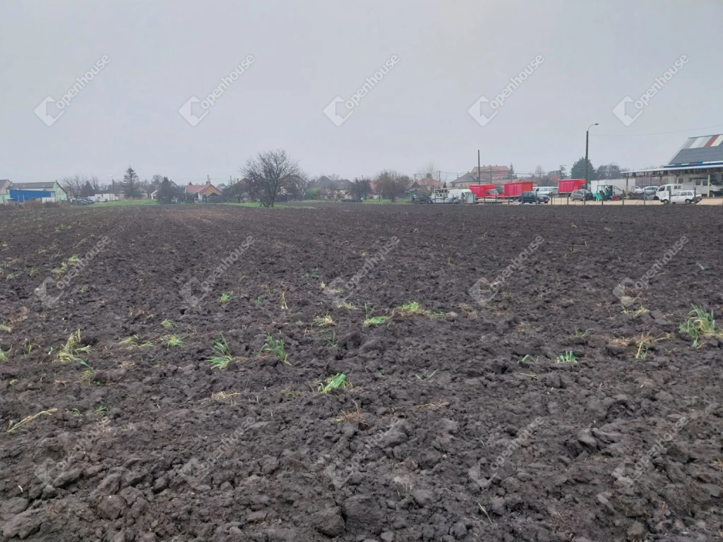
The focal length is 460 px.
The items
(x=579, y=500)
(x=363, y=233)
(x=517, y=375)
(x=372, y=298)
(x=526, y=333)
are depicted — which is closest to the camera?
(x=579, y=500)

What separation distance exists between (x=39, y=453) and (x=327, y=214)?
1326 inches

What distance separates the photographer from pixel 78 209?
55.8 metres

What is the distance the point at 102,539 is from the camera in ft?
8.53

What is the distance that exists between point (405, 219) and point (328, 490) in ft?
78.6

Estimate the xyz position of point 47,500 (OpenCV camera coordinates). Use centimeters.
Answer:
(-201, 147, 295)

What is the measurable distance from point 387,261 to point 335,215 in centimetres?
2308

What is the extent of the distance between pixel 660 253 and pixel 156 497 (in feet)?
38.2

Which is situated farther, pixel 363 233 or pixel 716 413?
pixel 363 233

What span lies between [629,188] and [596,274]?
61.6 meters

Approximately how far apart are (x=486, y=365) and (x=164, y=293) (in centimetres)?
623

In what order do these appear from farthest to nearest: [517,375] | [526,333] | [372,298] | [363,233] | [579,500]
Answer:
[363,233] > [372,298] > [526,333] > [517,375] > [579,500]

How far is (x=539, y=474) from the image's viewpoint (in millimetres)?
3029

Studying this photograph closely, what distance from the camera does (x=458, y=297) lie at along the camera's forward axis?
25.2 feet

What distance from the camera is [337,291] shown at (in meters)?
8.46

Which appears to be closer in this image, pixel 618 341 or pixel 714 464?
pixel 714 464

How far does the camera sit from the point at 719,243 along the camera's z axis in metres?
12.2

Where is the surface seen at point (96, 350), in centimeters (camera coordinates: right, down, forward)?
(-327, 98, 568)

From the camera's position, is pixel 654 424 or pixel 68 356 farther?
pixel 68 356

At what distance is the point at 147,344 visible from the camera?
5.79m

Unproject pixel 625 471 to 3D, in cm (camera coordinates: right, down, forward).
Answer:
(172, 131, 301)

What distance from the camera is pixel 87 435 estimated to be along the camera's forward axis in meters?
3.65

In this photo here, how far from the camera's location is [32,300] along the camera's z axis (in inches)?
327
